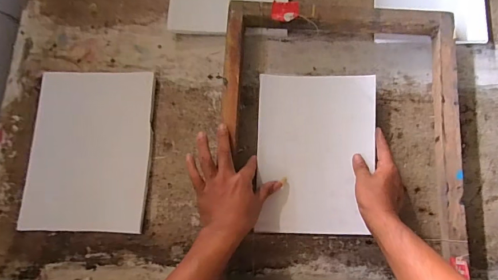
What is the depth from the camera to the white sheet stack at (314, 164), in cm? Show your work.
Edges: (314, 76), (314, 234)
Actual size parallel to the image plane ~ 27.0 cm
Size in the image = 234 - 76 = 158 px
Focal length ~ 360 px
Distance from the camera = focal length * actual size / size in the image = 360 * 27.0 / 158 = 61.5 cm
